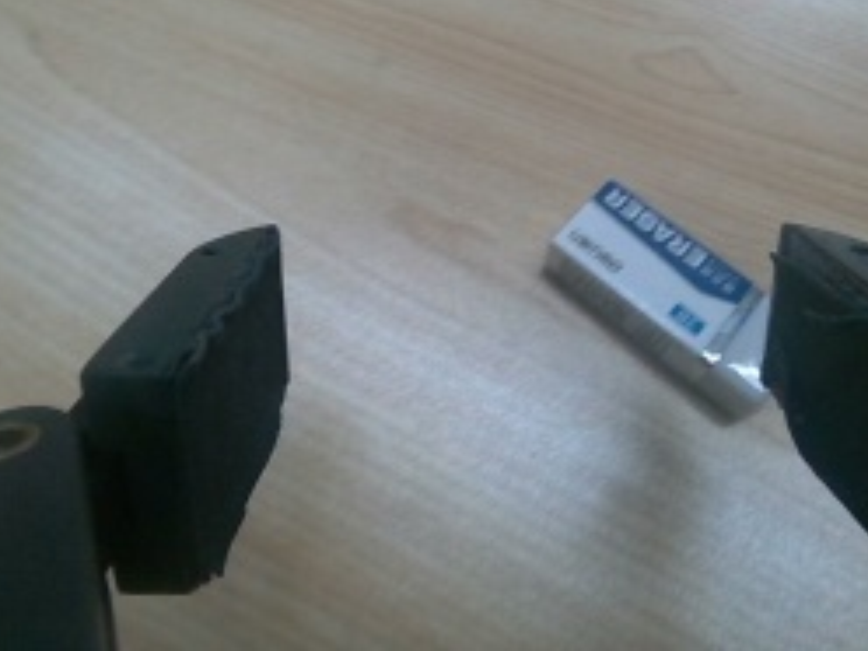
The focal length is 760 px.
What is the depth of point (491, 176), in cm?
14.9
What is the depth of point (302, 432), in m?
0.126
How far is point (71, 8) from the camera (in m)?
0.166
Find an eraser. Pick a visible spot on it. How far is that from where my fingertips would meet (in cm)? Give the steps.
Where the fingertips would meet: at (521, 274), depth ≈ 11.2 cm
Eraser: at (635, 267), depth ≈ 13.0 cm
Ahead = object depth - fingertip depth = 13.0 - 11.2 = 1.8 cm
Right of the fingertips ≈ 2.1 cm
Down from the fingertips ≈ 0.0 cm
Distance = sqrt(ahead^2 + right^2 + down^2) = sqrt(1.8^2 + 2.1^2 + 0.0^2) = 2.8 cm
